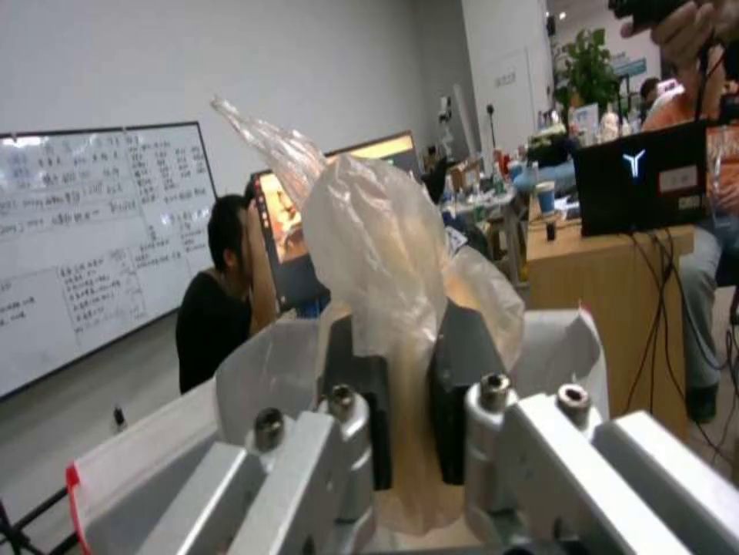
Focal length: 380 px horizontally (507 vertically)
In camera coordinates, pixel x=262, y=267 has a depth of 4.9 feet.
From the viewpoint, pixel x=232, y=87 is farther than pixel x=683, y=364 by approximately 6.0 feet.
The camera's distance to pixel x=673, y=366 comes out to 4.0 feet.
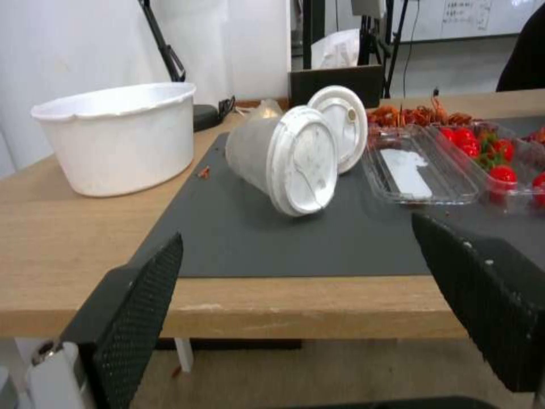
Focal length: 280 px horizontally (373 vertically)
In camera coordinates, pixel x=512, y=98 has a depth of 2.3 feet.
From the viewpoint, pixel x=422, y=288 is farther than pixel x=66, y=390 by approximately 0.5 feet.
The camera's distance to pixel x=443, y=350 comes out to 3.6 feet.
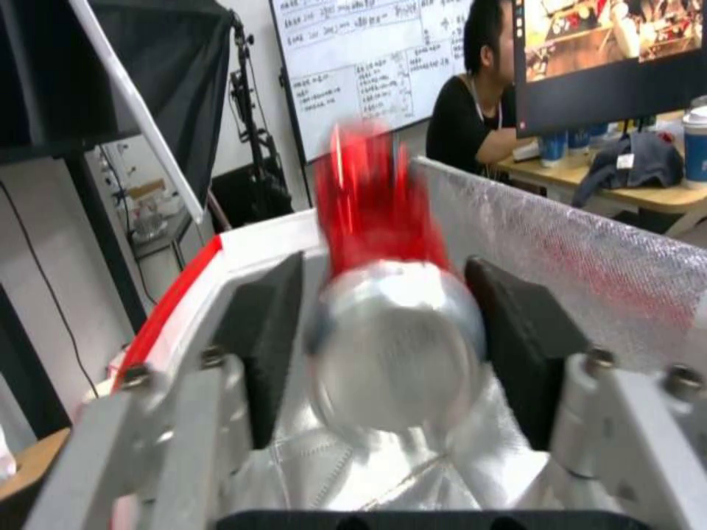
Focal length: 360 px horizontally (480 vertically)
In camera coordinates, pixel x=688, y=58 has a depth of 3.0 feet.
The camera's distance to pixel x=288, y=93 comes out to 7.4 feet.
